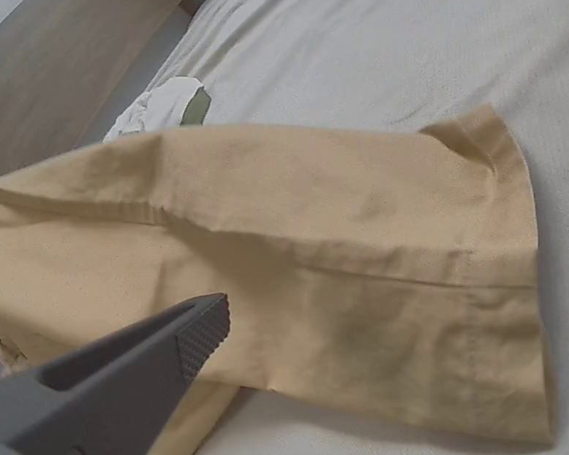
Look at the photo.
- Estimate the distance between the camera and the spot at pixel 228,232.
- 17.9 cm
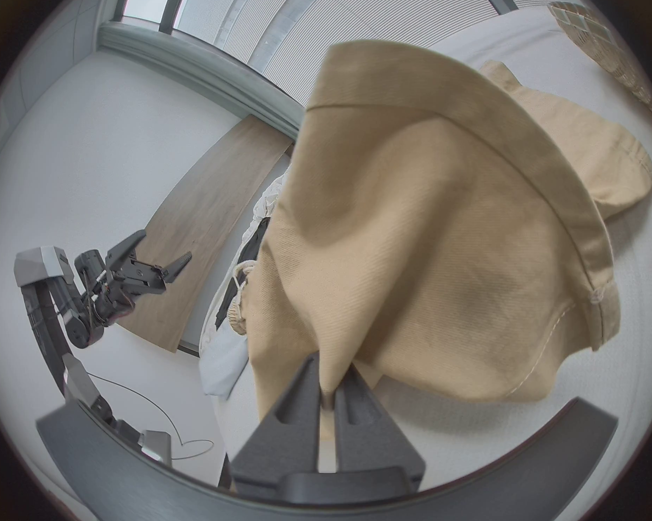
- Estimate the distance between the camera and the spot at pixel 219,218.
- 84.9 cm
